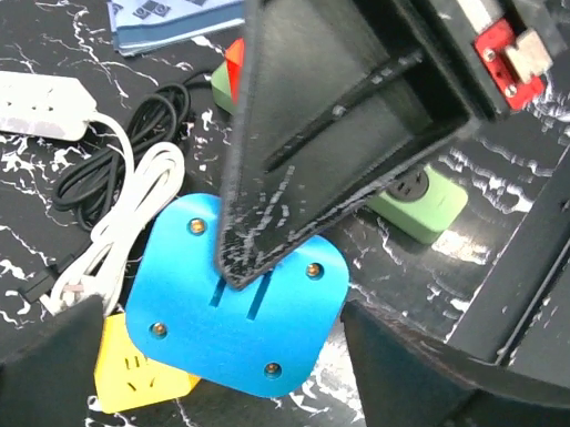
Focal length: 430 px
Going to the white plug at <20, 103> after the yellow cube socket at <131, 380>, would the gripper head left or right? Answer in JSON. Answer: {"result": "left"}
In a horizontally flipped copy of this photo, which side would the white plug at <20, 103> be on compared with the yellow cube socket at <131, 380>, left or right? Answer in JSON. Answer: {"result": "right"}
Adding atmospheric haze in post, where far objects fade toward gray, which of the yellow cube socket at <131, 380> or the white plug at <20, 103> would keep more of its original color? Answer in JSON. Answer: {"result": "the yellow cube socket"}
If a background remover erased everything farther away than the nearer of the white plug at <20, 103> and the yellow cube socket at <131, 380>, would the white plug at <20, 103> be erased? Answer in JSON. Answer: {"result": "yes"}
